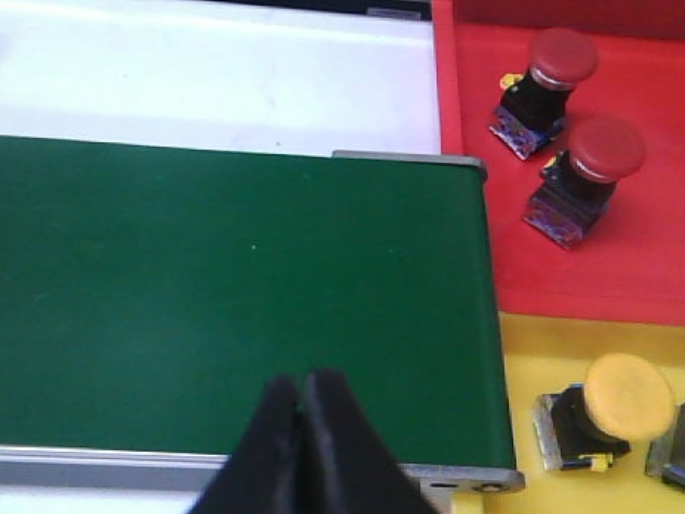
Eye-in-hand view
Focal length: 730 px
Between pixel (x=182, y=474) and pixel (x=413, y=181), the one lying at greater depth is pixel (x=413, y=181).
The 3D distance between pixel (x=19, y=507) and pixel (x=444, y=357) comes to 203 mm.
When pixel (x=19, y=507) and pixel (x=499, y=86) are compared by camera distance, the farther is pixel (x=499, y=86).
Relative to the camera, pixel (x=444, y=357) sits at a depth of 321 mm.
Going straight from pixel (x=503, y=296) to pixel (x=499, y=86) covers 172 mm.
